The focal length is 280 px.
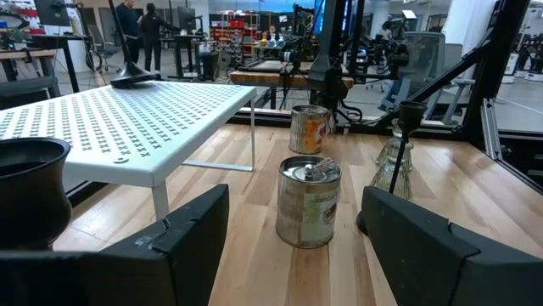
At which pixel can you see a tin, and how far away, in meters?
[310,200], 0.305 meters

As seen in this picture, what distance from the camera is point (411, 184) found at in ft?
1.60

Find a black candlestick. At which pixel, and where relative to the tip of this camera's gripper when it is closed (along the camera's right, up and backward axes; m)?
(411, 118), offset (0.146, 0.061, -0.200)

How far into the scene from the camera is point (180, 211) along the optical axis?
0.265 ft

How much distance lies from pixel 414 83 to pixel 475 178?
1.94m

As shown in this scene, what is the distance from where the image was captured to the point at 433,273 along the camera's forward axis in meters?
0.07

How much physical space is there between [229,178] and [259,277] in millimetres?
222

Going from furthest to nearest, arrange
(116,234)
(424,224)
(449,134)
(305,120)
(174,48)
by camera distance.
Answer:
1. (174,48)
2. (449,134)
3. (305,120)
4. (116,234)
5. (424,224)

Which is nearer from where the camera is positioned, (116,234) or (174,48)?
(116,234)

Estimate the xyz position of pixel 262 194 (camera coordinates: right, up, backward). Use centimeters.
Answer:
(-1.8, -6.2, -43.7)

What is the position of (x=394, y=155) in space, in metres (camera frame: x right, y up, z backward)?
(0.177, 0.000, -0.400)

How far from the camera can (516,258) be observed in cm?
5.6

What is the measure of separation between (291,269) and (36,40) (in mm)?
3000

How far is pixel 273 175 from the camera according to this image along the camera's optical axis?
1.630 ft

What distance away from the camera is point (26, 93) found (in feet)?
5.75

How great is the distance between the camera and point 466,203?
17.10 inches

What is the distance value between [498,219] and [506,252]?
1.462ft

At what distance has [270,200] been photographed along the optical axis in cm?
42.2

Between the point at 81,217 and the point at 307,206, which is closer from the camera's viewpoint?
the point at 307,206
